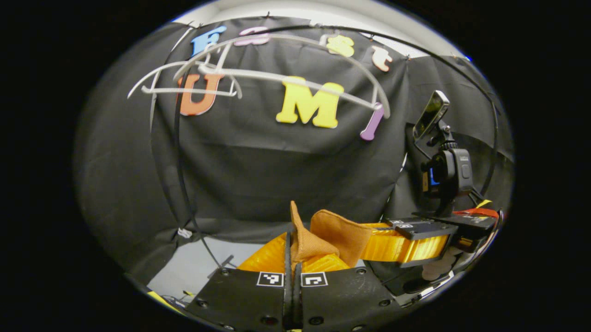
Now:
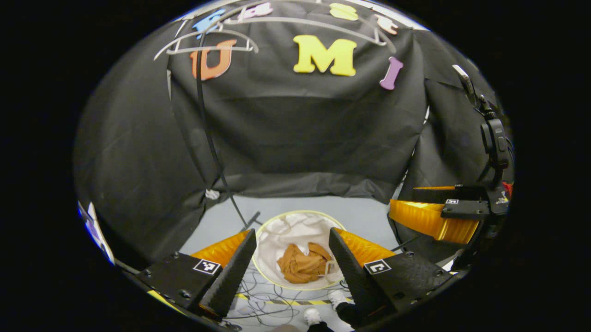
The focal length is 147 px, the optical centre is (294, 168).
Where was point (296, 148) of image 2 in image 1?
[271, 199]
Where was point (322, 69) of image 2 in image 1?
[304, 120]
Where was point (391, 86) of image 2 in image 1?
[371, 137]
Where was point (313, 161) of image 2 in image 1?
[287, 211]
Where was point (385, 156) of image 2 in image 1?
[359, 205]
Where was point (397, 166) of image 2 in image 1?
[371, 215]
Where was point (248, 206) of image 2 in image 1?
[220, 248]
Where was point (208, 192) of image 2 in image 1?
[180, 230]
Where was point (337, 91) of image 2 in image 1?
[317, 145]
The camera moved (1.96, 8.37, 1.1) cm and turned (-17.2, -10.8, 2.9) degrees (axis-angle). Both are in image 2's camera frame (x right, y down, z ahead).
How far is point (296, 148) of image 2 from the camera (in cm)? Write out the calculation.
Same point in image 1: (271, 199)
Lens distortion: small
With the camera's turn undone = (271, 199) rotated by (17.2, 10.8, -2.9) degrees = (300, 155)
Disparity in y = 155 − 148 = 7 px, too small to triangulate
Depth ≈ 87.3 cm
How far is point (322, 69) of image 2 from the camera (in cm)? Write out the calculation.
Same point in image 1: (304, 120)
Lens distortion: too large to triangulate
Depth ≈ 55.3 cm
